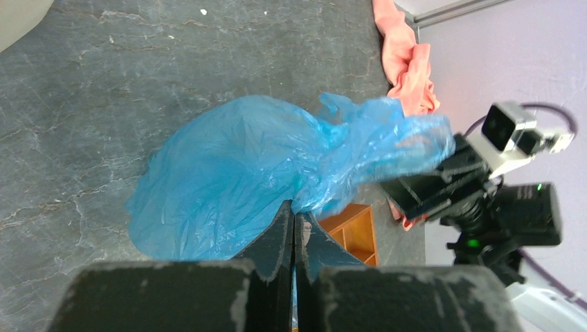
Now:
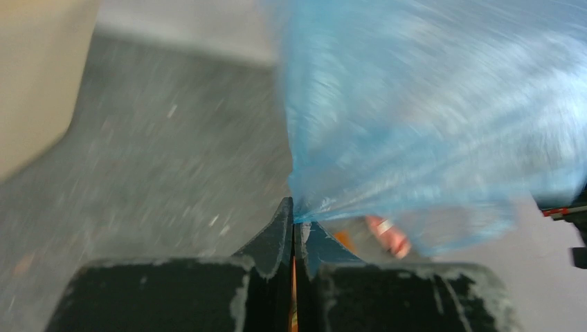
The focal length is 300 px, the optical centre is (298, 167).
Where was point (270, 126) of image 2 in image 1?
[305, 70]
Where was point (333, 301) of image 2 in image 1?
on the gripper
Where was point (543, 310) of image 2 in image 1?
hidden
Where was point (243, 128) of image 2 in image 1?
[275, 69]
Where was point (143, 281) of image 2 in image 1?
on the gripper
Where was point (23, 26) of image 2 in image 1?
out of view
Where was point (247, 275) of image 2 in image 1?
on the gripper
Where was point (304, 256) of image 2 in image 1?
on the gripper
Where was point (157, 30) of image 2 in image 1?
out of view
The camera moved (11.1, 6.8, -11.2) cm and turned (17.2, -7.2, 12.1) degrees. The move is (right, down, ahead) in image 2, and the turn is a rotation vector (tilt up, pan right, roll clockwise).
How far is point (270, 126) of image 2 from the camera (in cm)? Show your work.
In image 1: (305, 70)
Lens distortion: small
Without the rotation = (305, 70) rotated by (-17.2, 7.2, -12.1) degrees = (331, 159)
Shift in x = 331 − 270 = 61 px
Pixels from centre = 331 − 298 = 33 px
Depth = (focal length × move right − pixels from centre × move ahead) / shift = (300 × 11.1 − 33 × (-11.2)) / 61 = (3330 − (-369.6)) / 61 = 3699.6 / 61 = 60.6 cm
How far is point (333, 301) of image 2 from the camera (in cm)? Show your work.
In image 1: it moves with the camera, so can't triangulate
Estimated depth ≈ 3.1 cm
